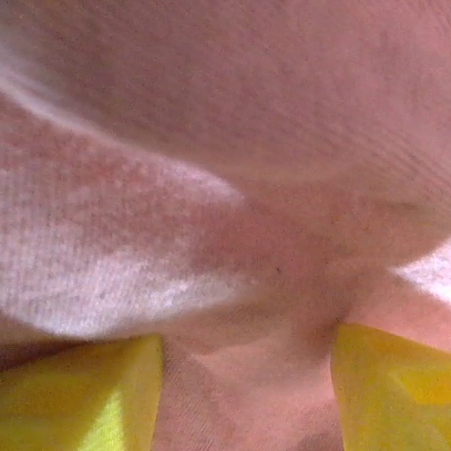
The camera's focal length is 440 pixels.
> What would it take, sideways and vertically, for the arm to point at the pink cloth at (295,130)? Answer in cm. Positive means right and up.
(0.8, 4.9)
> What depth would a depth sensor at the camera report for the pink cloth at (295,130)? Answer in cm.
7.0
